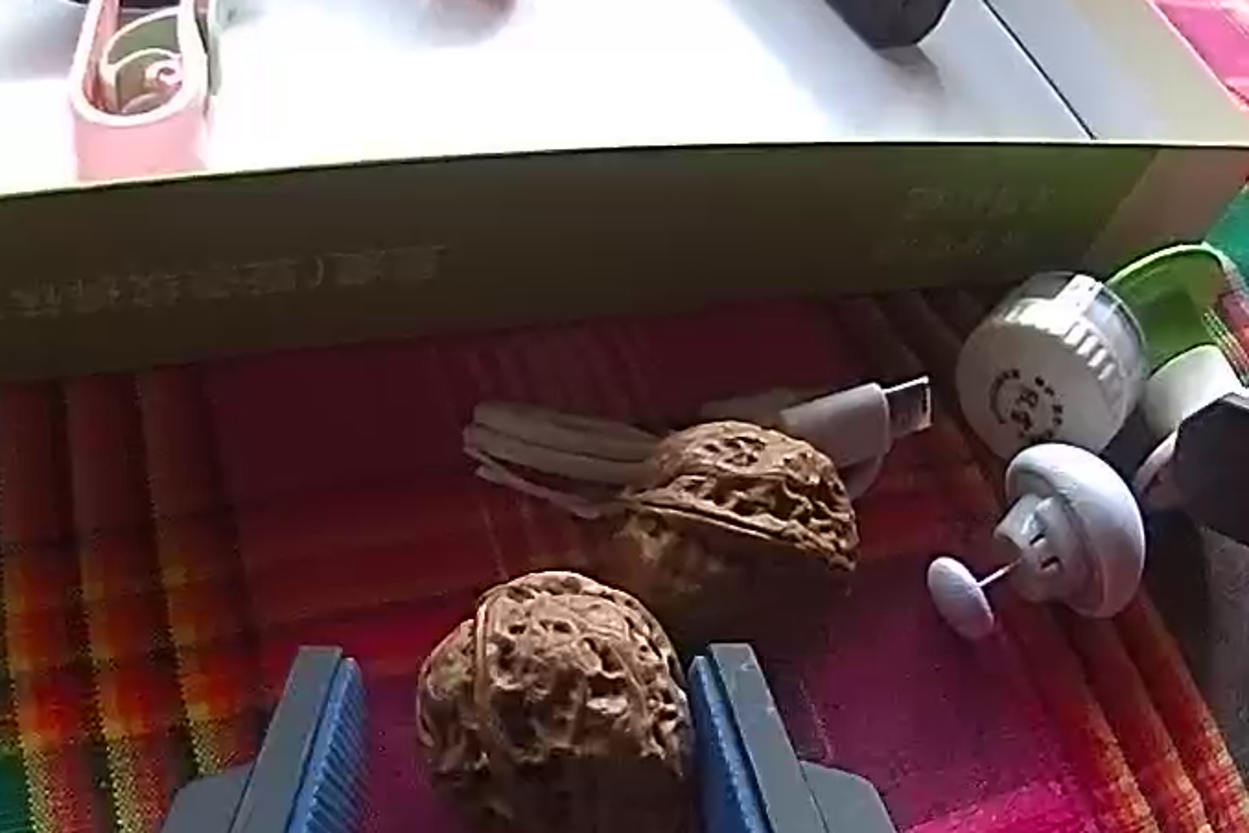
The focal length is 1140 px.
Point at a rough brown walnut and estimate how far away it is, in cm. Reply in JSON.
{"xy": [555, 730], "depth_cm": 10.5}
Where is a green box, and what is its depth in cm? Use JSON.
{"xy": [719, 148], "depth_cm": 14.4}
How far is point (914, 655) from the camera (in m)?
0.145
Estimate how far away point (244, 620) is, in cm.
13.3
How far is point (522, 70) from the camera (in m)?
0.203
